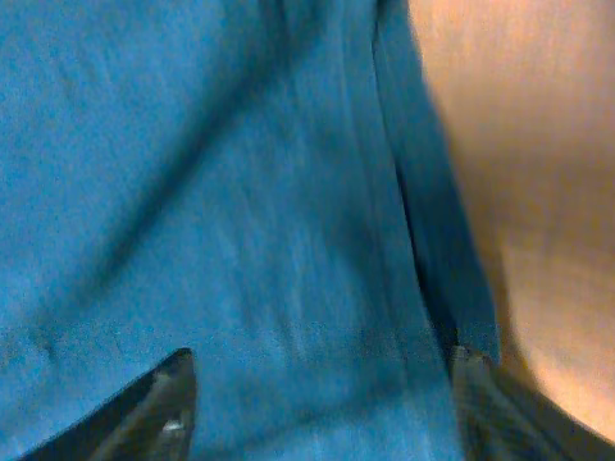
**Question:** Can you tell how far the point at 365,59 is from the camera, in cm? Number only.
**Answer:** 16.5

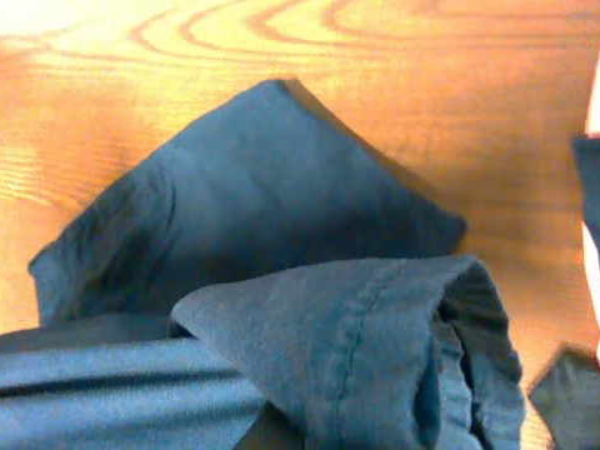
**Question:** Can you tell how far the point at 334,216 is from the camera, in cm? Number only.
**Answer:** 38.6

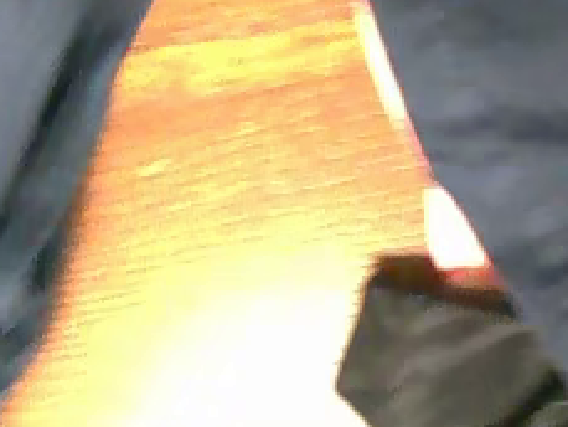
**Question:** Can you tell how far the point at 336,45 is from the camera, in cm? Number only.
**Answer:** 25.7

